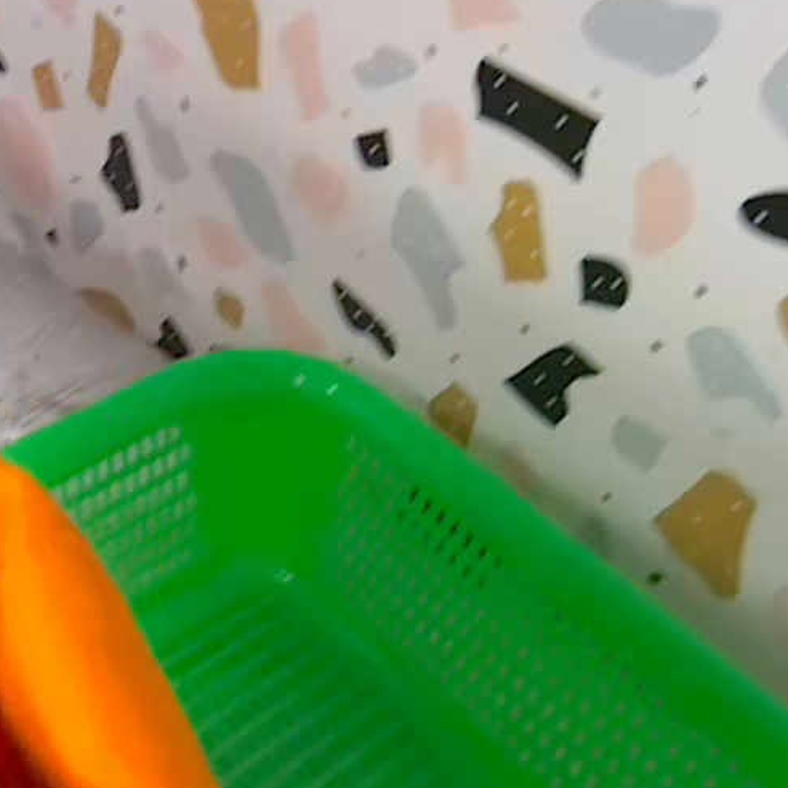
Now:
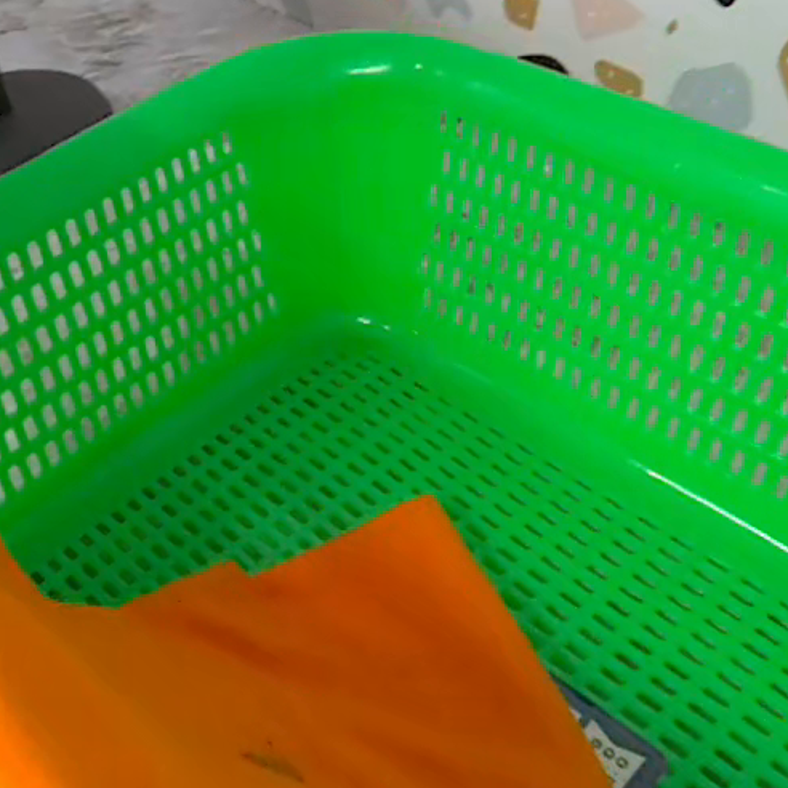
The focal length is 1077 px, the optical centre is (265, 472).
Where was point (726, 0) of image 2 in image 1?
[388, 354]
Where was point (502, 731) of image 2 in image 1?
out of view
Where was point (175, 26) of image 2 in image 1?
out of view
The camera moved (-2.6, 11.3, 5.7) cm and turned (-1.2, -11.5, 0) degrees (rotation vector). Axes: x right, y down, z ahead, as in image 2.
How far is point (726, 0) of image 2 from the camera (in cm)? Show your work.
Same point in image 1: (388, 354)
Lens distortion: small, but non-square pixels can throw off triangulation
Depth: about 43.0 cm
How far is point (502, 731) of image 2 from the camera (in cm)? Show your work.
Same point in image 1: out of view, so can't triangulate
Depth: about 27.4 cm
